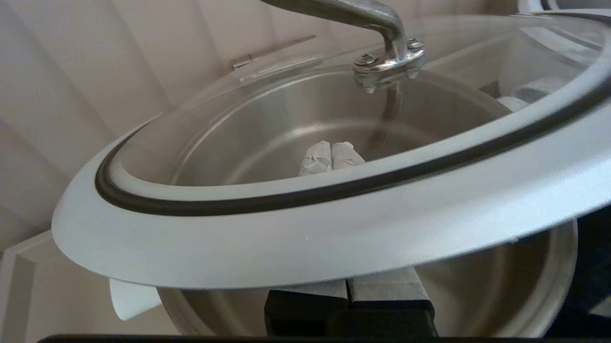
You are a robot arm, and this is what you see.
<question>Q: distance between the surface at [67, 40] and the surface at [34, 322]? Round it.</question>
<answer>~30 centimeters</answer>
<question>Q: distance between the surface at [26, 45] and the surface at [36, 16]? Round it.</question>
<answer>~3 centimeters</answer>
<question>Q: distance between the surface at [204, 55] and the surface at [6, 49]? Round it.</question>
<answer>~19 centimeters</answer>
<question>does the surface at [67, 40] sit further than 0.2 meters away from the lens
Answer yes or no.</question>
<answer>yes</answer>
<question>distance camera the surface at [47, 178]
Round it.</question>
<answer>~39 centimeters</answer>
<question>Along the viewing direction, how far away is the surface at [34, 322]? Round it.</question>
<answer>~33 centimeters</answer>
